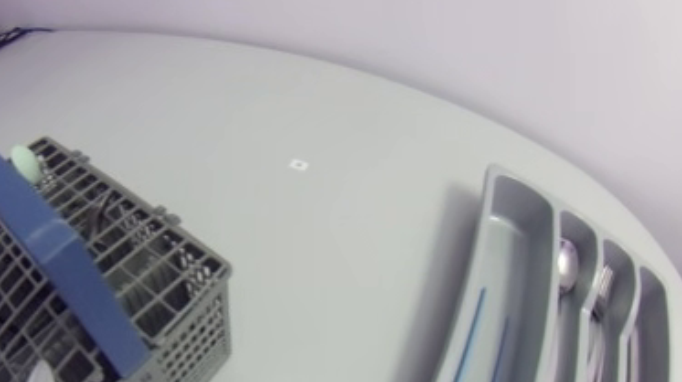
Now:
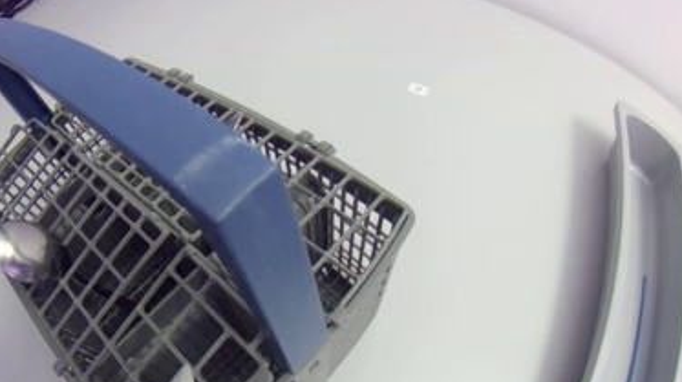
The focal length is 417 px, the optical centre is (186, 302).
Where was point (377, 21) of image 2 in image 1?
[276, 102]
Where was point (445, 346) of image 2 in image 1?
[293, 381]
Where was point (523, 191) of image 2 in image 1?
[384, 250]
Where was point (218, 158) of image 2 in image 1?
[48, 231]
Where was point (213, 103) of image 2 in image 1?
[98, 182]
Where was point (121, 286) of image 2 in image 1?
[13, 315]
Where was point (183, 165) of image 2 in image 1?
[30, 234]
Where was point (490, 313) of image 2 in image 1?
[338, 354]
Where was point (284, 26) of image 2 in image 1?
[192, 106]
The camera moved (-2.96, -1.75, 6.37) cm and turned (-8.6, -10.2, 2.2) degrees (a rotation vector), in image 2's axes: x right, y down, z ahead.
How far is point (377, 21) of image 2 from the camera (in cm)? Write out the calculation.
Match in image 1: (276, 102)
Lens distortion: too large to triangulate
Depth by eye ≈ 35.7 cm
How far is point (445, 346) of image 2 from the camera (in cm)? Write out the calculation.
Match in image 1: (293, 381)
Lens distortion: too large to triangulate
Depth by eye ≈ 23.1 cm
